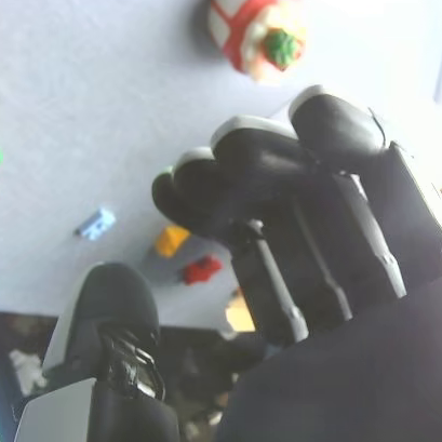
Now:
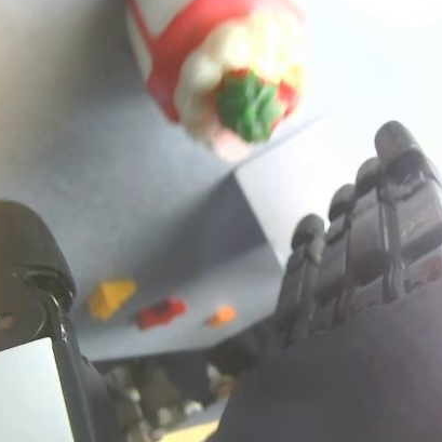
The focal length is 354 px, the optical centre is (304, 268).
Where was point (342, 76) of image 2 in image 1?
[326, 51]
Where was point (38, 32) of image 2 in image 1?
[167, 23]
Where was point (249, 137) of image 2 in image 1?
[283, 62]
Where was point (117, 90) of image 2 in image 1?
[199, 59]
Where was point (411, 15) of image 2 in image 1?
[366, 8]
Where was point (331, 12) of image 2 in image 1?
[316, 8]
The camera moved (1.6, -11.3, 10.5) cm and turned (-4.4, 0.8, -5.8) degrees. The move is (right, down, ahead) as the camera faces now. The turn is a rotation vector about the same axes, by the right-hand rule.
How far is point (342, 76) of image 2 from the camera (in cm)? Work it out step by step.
In image 1: (326, 51)
Lens distortion: small
Without the rotation = (326, 51) rotated by (4.4, -0.8, 5.8) degrees = (346, 15)
Disparity in y = 15 - 76 = -61 px
Pixels from centre = 15 - 268 = -253 px
Depth = (focal length * move down - pixels from centre * move ahead) / disparity = (354 * (-11.3) - (-253) * 10.5) / (-61) = (-4000.2 - (-2656.5)) / (-61) = -1343.7 / (-61) = 22.0 cm
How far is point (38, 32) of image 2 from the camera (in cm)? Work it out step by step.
In image 1: (167, 23)
Lens distortion: too large to triangulate
Estimated depth ~ 12.5 cm
